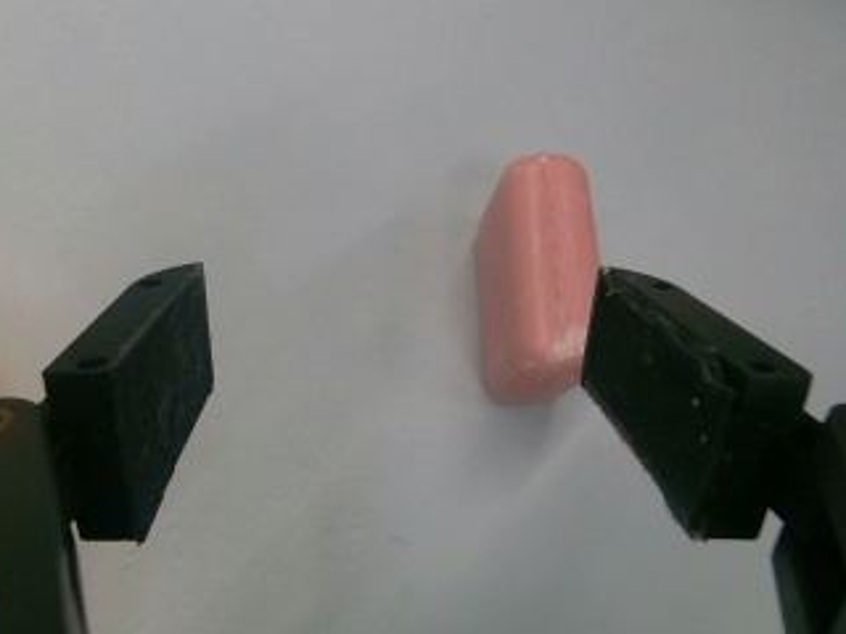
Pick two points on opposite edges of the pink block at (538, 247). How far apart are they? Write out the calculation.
Real size ~ 8.4 cm
Opposite edges: (538, 154), (538, 402)
Size in pixels = 402 - 154 = 248 px
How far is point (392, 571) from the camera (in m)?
0.19
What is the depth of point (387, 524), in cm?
19.9
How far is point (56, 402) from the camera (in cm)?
7.3
